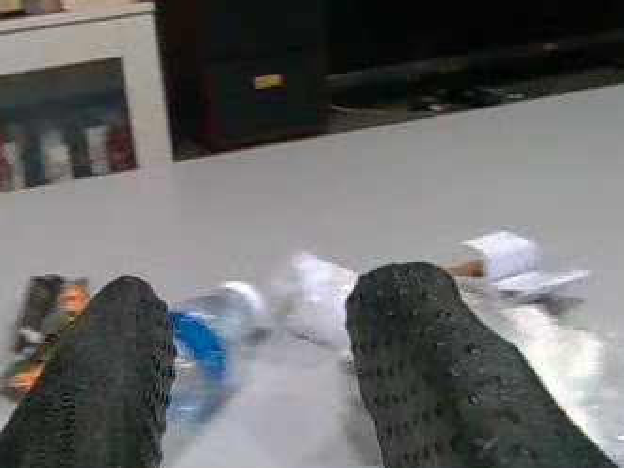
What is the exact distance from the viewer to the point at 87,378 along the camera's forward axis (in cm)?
7.0

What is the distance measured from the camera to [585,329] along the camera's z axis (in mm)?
445

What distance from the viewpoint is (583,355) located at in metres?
0.383

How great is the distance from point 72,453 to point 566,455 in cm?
4.0

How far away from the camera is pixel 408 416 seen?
0.084m

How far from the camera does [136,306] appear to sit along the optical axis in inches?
3.38

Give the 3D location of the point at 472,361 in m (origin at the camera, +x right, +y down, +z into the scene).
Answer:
(0.015, 0.012, 0.077)

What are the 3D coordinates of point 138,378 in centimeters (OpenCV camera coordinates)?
(-1.7, 1.4, 7.3)

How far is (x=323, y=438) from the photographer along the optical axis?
36.1cm

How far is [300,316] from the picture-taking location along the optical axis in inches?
17.99

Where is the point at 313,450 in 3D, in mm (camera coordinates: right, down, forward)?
(0, 97, 353)

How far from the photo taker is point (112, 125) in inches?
51.31

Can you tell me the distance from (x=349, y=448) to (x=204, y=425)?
72mm

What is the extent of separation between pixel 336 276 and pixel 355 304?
1.192 feet

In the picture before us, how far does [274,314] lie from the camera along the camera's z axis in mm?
490
